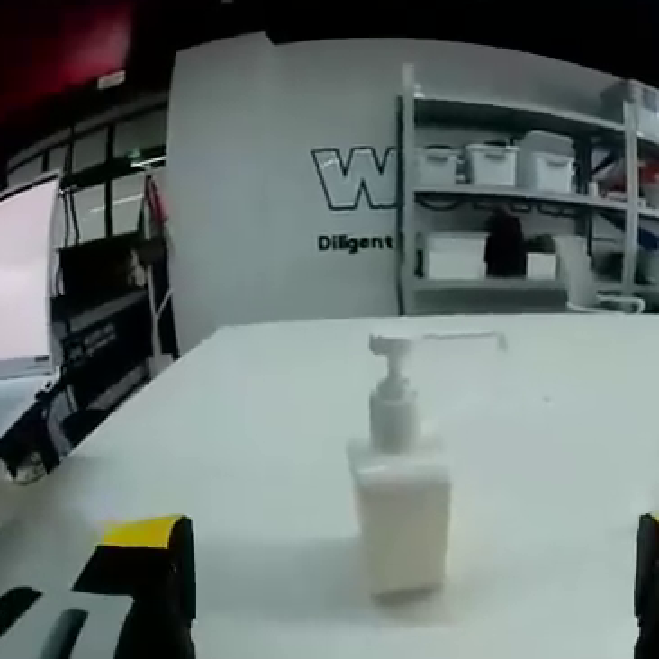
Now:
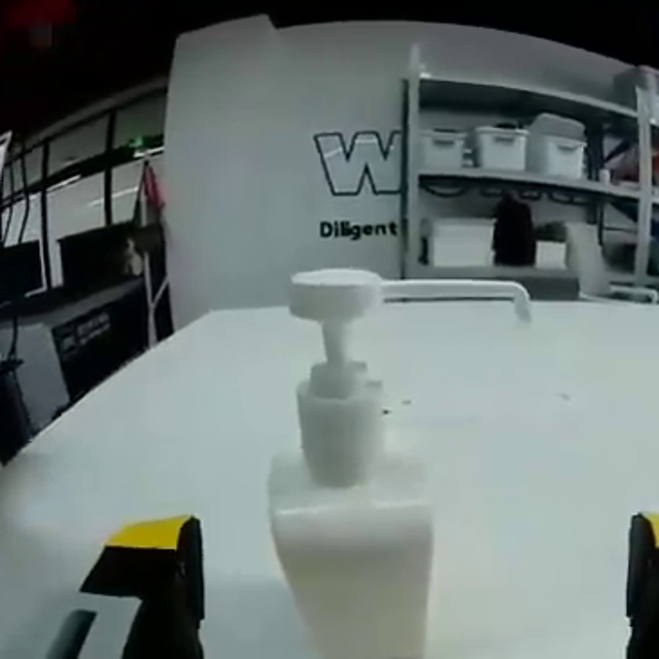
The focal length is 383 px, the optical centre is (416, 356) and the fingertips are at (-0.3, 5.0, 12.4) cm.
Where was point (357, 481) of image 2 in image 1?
[405, 450]
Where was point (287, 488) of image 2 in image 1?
[362, 455]
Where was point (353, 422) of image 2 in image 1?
[403, 414]
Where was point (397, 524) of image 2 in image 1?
[429, 475]
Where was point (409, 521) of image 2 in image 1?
[437, 474]
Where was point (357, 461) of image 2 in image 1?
[405, 438]
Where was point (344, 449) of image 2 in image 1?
[397, 431]
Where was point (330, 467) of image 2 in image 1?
[388, 442]
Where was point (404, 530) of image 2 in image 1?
[434, 479]
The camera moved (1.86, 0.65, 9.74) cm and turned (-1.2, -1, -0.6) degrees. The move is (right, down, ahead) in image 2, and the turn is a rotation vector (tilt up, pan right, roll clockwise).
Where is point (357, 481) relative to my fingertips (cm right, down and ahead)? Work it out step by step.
Match in image 1: (405, 450)
Lens distortion: small
With the camera's turn undone = (405, 450) rotated by (1.2, 1, 0.6) degrees = (411, 441)
Parallax in x = 411 - 357 = 54 px
Pixels from centre = 411 - 416 = -5 px
Depth = (focal length * move right - pixels from centre * move ahead) / parallax = (383 * 1.86 - (-5) * 9.74) / 54 = (712.38 - (-48.7)) / 54 = 761.08 / 54 = 14.1 cm
Right of the camera ~ -2.3 cm
Down from the camera ~ 4.8 cm
Offset = (right, down, depth) - fingertips = (-2.3, 4.8, 14.1) - (-0.3, 5.0, 12.4) = (-2.0, -0.2, 1.7) cm
Would closing now pinch that exact spot? no
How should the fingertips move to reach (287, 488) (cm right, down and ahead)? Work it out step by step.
Match in image 1: (362, 455)
Lens distortion: too large to triangulate
Estimated depth ~ 13.3 cm
Right of the camera ~ -4.9 cm
Down from the camera ~ 5.0 cm
Offset = (right, down, depth) - fingertips = (-4.9, 5.0, 13.3) - (-0.3, 5.0, 12.4) = (-4.6, 0.0, 0.9) cm
Would closing now pinch that exact spot? maybe
